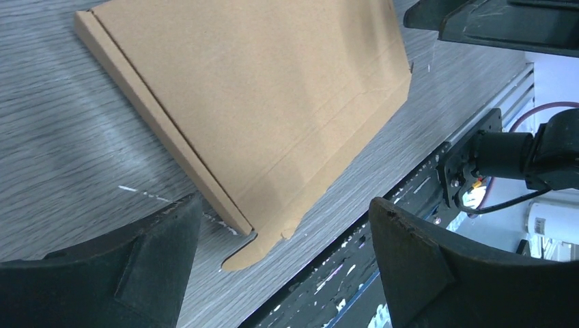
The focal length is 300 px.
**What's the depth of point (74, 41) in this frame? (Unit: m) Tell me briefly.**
Measured from the camera, point (74, 41) is 0.138 m away.

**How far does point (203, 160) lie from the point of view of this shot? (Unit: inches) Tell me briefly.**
The range from the camera to point (203, 160) is 5.9 in.

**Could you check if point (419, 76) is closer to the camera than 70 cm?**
Yes.

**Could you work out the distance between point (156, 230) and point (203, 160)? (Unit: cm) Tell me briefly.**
The estimated distance from point (203, 160) to point (156, 230) is 5.7 cm.

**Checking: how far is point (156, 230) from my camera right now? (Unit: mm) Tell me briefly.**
The camera sees point (156, 230) at a depth of 98 mm.

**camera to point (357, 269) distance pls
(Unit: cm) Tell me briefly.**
The camera is separated from point (357, 269) by 28.9 cm.

